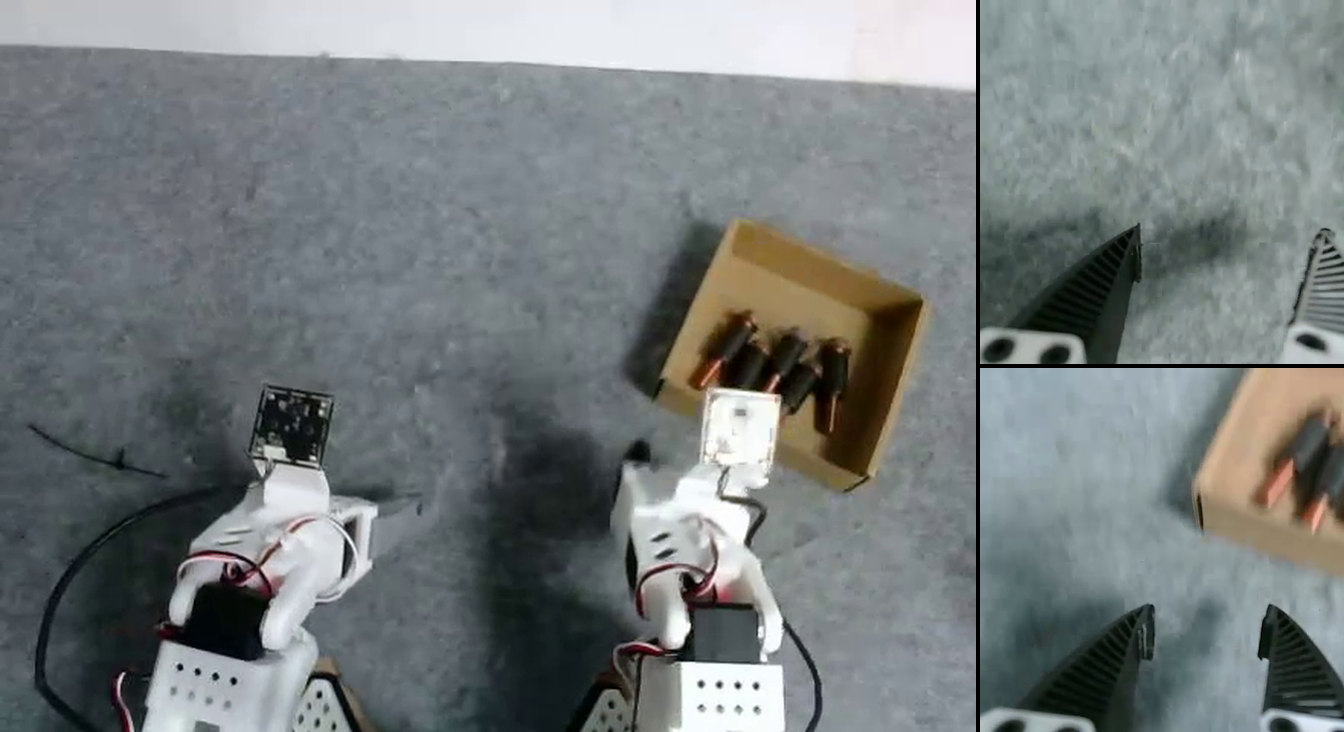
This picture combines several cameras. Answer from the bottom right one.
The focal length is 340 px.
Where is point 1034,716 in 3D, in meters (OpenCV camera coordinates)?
(-0.026, 0.034, 0.071)

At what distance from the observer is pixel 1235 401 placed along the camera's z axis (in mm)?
157

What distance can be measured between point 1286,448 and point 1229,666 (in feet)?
0.386

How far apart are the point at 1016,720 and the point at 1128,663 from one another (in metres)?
0.037

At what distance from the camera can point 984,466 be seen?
21.5cm

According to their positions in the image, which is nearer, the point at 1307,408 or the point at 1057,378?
the point at 1307,408

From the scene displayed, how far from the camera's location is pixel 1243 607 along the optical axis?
0.505 feet

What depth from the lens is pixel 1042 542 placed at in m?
0.184

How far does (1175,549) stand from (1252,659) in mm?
63

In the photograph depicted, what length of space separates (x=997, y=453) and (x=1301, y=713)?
0.218 metres

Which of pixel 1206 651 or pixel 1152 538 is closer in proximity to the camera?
pixel 1206 651

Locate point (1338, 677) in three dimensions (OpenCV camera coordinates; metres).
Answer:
(0.045, 0.033, 0.085)

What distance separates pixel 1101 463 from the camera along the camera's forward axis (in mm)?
203

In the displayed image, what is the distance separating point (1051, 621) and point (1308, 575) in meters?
0.122

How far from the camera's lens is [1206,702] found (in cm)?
14.0

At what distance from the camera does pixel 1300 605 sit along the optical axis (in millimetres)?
150

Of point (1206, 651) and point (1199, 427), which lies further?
point (1199, 427)

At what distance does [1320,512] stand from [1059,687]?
134 mm

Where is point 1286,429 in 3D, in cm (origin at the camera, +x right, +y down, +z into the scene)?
(7.2, -6.9, 19.4)

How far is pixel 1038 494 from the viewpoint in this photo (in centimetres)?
19.9

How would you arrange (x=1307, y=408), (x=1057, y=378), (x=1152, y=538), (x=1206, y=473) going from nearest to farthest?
(x=1206, y=473) < (x=1152, y=538) < (x=1307, y=408) < (x=1057, y=378)

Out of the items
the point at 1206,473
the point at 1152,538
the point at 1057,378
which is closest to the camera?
the point at 1206,473

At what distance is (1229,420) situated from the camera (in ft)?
0.499
